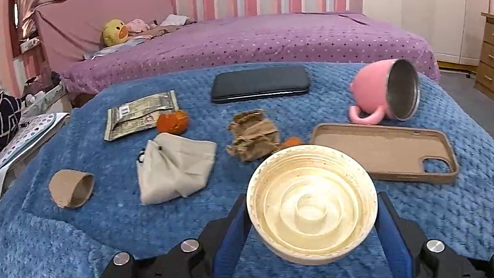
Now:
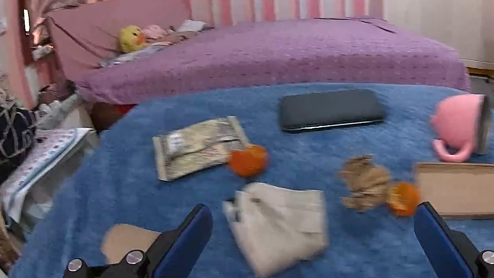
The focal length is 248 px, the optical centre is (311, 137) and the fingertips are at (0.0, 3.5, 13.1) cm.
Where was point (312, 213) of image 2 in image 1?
[201, 160]
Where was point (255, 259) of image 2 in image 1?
[143, 191]
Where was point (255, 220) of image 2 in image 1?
[152, 161]
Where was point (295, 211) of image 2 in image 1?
[187, 156]
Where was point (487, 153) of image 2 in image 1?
[411, 120]
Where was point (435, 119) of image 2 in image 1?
[353, 87]
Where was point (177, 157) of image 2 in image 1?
[121, 123]
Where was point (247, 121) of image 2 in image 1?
[186, 95]
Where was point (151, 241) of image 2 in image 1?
[81, 178]
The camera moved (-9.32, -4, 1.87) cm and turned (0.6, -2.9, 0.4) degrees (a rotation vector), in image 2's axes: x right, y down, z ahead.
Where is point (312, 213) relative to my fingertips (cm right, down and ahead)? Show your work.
Same point in image 1: (201, 160)
Lens distortion: too large to triangulate
Depth ≈ 20.3 cm
Right of the camera ≈ 0.1 cm
Down from the camera ≈ 6.5 cm
Offset = (right, down, depth) - fingertips = (0.1, 6.5, 20.3) - (0.0, 3.5, 13.1) = (0.1, 3.0, 7.2) cm
Between the fingers? no
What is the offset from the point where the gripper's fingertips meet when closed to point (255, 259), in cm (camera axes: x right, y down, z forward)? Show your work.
Same point in image 1: (143, 191)
Lens distortion: too large to triangulate
Depth ≈ 15.8 cm
Right of the camera ≈ -4.0 cm
Down from the camera ≈ 8.7 cm
Offset = (right, down, depth) - fingertips = (-4.0, 8.7, 15.8) - (0.0, 3.5, 13.1) = (-4.0, 5.2, 2.7) cm
Between the fingers? no
